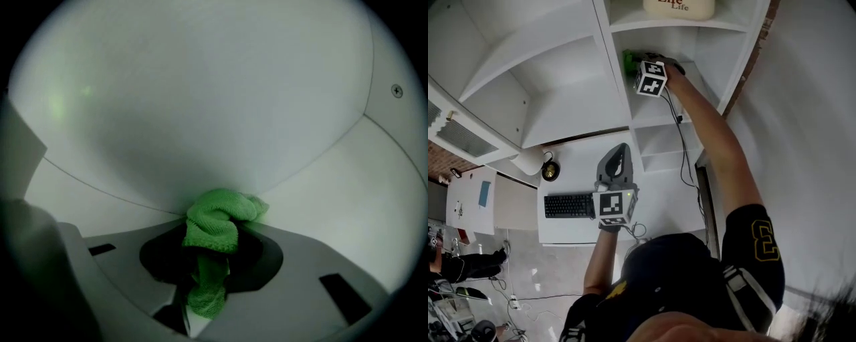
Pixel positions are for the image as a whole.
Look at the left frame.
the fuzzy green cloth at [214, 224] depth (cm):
7.8
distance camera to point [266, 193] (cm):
10.8
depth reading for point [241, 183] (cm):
9.2
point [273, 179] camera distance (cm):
9.6
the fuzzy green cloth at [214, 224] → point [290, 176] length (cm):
9.5
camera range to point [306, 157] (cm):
8.2
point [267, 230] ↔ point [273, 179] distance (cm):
5.1
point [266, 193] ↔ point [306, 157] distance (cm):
5.9
